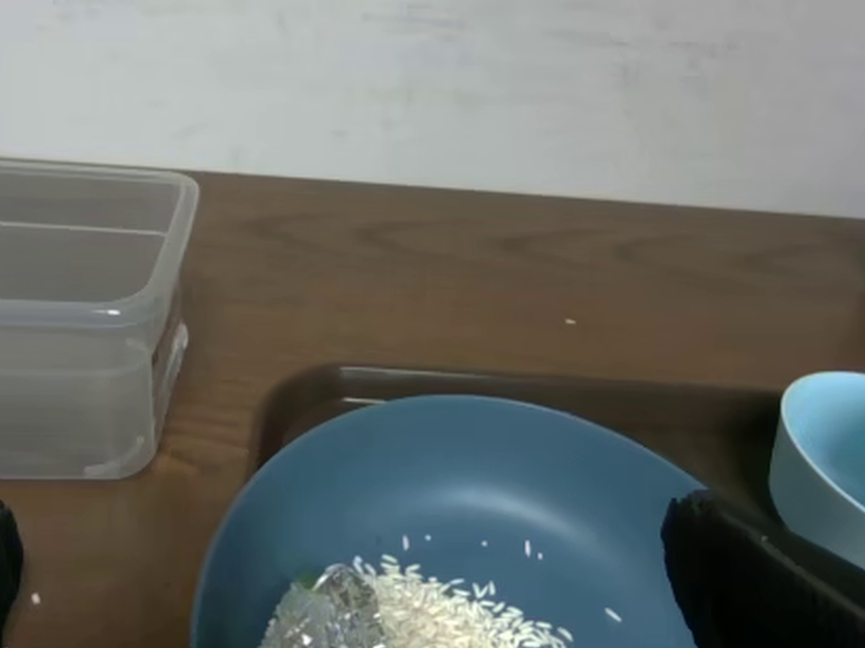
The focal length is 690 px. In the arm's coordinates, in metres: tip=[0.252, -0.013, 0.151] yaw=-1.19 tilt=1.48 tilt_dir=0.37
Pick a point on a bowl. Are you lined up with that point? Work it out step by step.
Bowl: at (509, 488)
Going straight down, the gripper lands: below the picture
Error right in the picture ≈ 0.088 m
Error up in the picture ≈ 0.145 m
Picture right, in the arm's axes = (cos(yaw), sin(yaw)) = (cos(-1.19), sin(-1.19)) = (0.372, -0.928)
Picture up, in the arm's axes = (-sin(yaw), cos(yaw)) = (0.928, 0.372)
Move = error right × picture right + error up × picture up = 0.088 × (0.372, -0.928) + 0.145 × (0.928, 0.372) = (0.167, -0.028) m
Goal = tip + move = (0.252, -0.013) + (0.167, -0.028) = (0.419, -0.041) m
Distance to move = √(0.167² + (-0.028)²) = 0.169 m
Lined up (within 0.02 m)? 0.169 ≥ 0.02, so no
